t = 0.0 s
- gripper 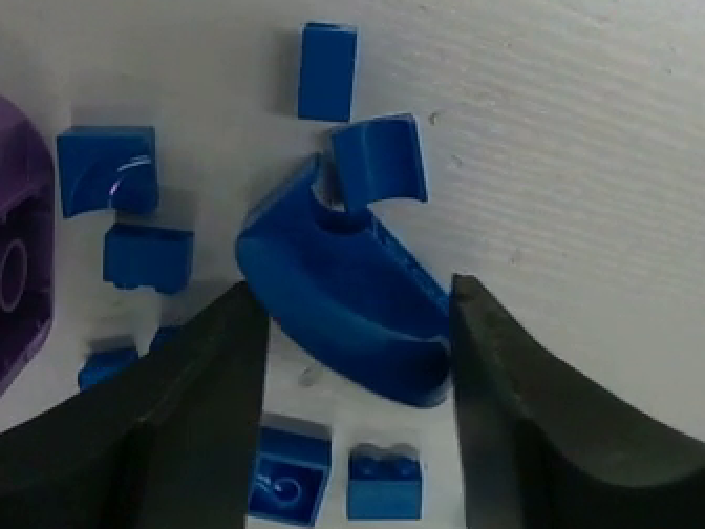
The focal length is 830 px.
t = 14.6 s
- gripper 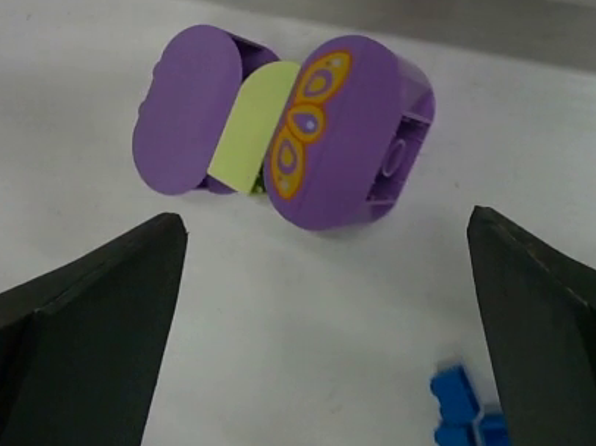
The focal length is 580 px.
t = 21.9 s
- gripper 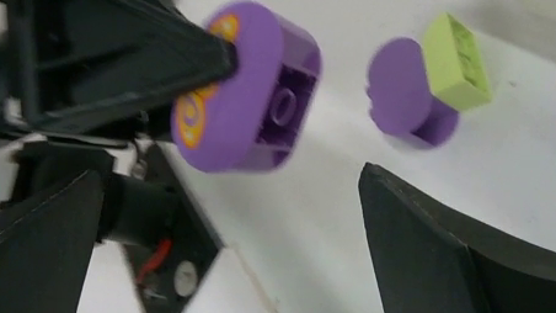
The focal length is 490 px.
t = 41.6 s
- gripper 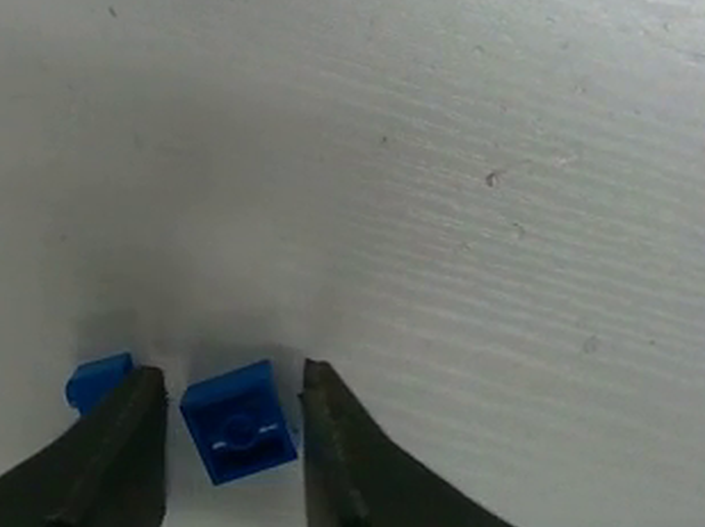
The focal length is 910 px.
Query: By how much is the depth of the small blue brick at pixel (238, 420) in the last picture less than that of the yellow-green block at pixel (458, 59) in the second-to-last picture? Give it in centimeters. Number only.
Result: 10.1
